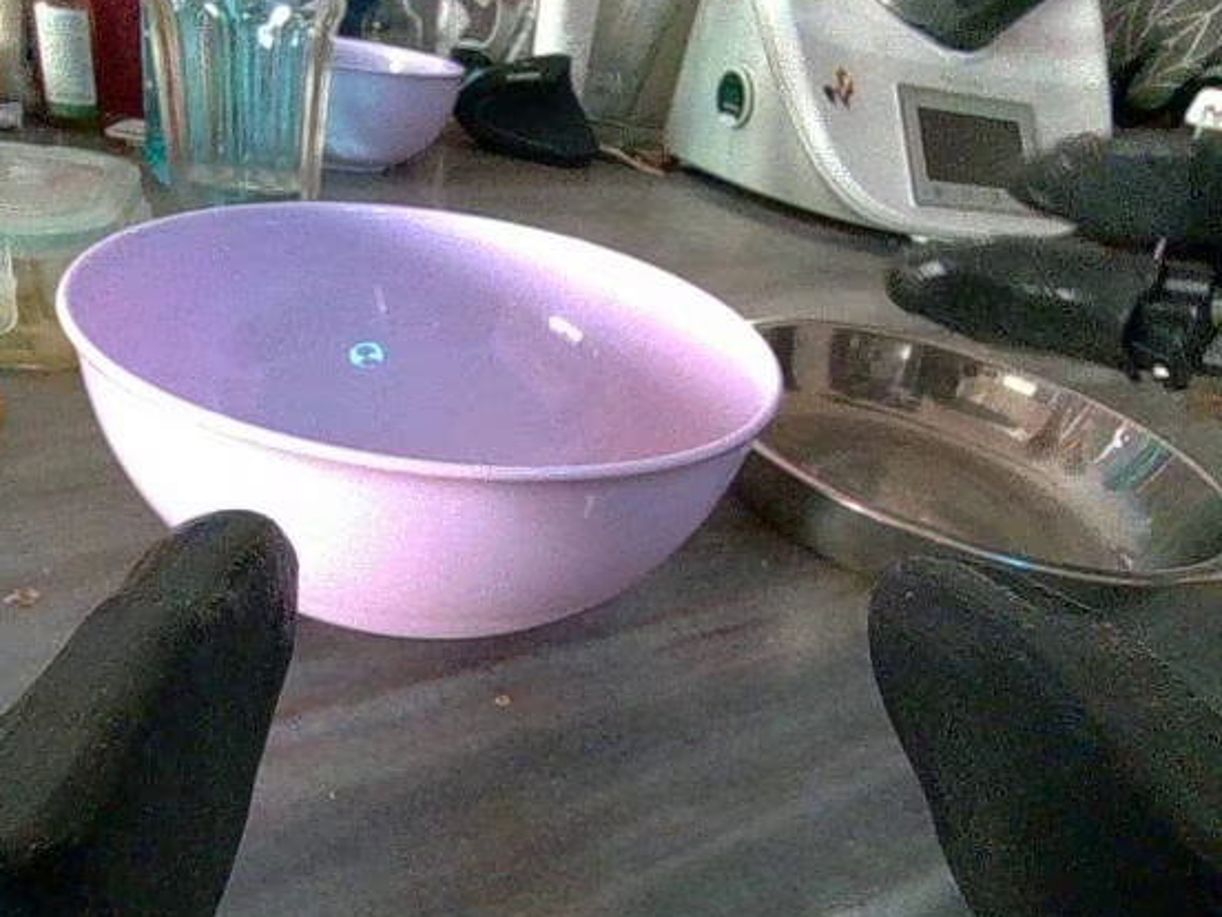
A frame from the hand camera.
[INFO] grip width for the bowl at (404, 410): 11.7 cm
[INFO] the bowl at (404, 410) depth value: 24.3 cm
